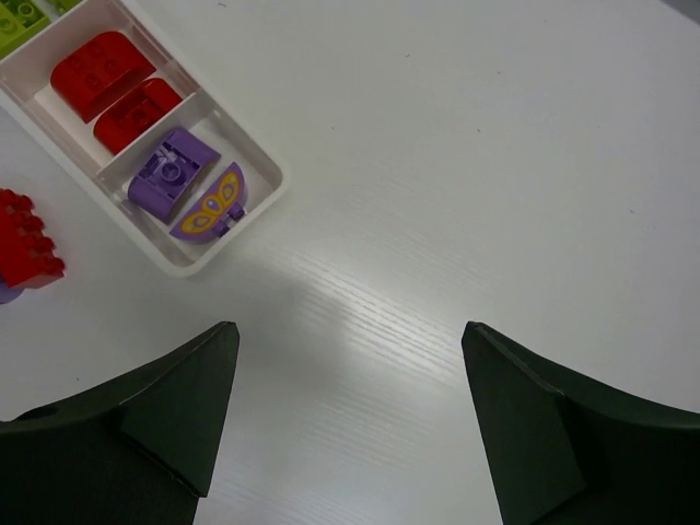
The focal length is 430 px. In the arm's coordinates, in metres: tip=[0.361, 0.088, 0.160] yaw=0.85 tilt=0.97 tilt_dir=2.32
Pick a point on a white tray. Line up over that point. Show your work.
White tray: pixel (93, 174)
Going straight down, the gripper lands at: (320, 322)
Offset right in the image: about -0.143 m
Offset up in the image: about 0.094 m
Image right, in the arm's axes = (cos(yaw), sin(yaw)) = (cos(0.85), sin(0.85)) = (0.660, 0.751)
Image up, in the arm's axes = (-sin(yaw), cos(yaw)) = (-0.751, 0.660)
Move = offset right * image right + offset up * image up = -0.143 * (0.660, 0.751) + 0.094 * (-0.751, 0.660) = (-0.165, -0.045) m
Target = tip + move = (0.361, 0.088) + (-0.165, -0.045) = (0.196, 0.043) m
Distance to move = sqrt((-0.165)^2 + (-0.045)^2) = 0.171 m
Lined up to begin with (within 0.02 m)? 0.171 >= 0.02, so no
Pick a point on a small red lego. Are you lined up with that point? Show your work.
Small red lego: pixel (95, 76)
Going straight down, the gripper lands at: (320, 322)
Offset right in the image: about -0.151 m
Offset up in the image: about 0.164 m
Image right, in the arm's axes = (cos(yaw), sin(yaw)) = (cos(0.85), sin(0.85)) = (0.660, 0.751)
Image up, in the arm's axes = (-sin(yaw), cos(yaw)) = (-0.751, 0.660)
Move = offset right * image right + offset up * image up = -0.151 * (0.660, 0.751) + 0.164 * (-0.751, 0.660) = (-0.223, -0.005) m
Target = tip + move = (0.361, 0.088) + (-0.223, -0.005) = (0.138, 0.083) m
Distance to move = sqrt((-0.223)^2 + (-0.005)^2) = 0.223 m
Lined up (within 0.02 m)? 0.223 >= 0.02, so no
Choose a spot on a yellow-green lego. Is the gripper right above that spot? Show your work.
Yellow-green lego: pixel (25, 24)
Going straight down, the gripper lands at: (320, 322)
Offset right in the image: about -0.200 m
Offset up in the image: about 0.201 m
Image right, in the arm's axes = (cos(yaw), sin(yaw)) = (cos(0.85), sin(0.85)) = (0.660, 0.751)
Image up, in the arm's axes = (-sin(yaw), cos(yaw)) = (-0.751, 0.660)
Move = offset right * image right + offset up * image up = -0.200 * (0.660, 0.751) + 0.201 * (-0.751, 0.660) = (-0.283, -0.018) m
Target = tip + move = (0.361, 0.088) + (-0.283, -0.018) = (0.078, 0.070) m
Distance to move = sqrt((-0.283)^2 + (-0.018)^2) = 0.284 m
Lined up (within 0.02 m)? 0.284 >= 0.02, so no
